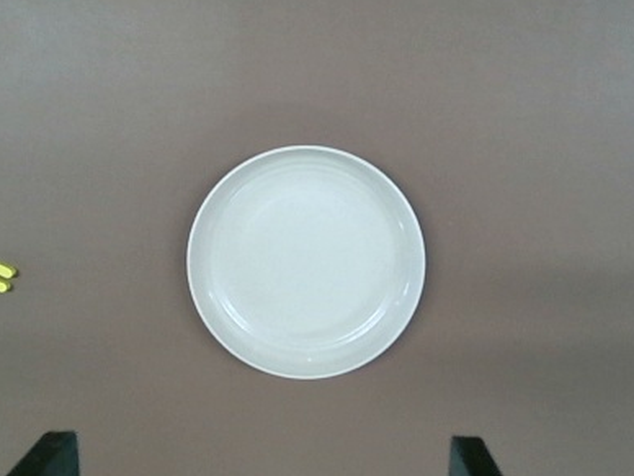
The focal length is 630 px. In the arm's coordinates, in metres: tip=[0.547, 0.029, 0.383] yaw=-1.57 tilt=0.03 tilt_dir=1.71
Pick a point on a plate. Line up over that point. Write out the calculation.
Plate: at (304, 246)
Spot straight below the gripper: (306, 236)
Offset right in the image ≈ -0.002 m
Offset up in the image ≈ -0.009 m
Image right, in the arm's axes = (cos(yaw), sin(yaw)) = (cos(-1.57), sin(-1.57)) = (0.001, -1.000)
Image up, in the arm's axes = (-sin(yaw), cos(yaw)) = (1.000, 0.001)
Move = offset right × image right + offset up × image up = -0.002 × (0.001, -1.000) + (-0.009) × (1.000, 0.001) = (-0.009, 0.002) m
Goal = tip + move = (0.547, 0.029) + (-0.009, 0.002) = (0.538, 0.031) m
Distance to move = √((-0.009)² + 0.002²) = 0.009 m
Lined up before the move (within 0.02 m)? 0.009 < 0.02, so yes
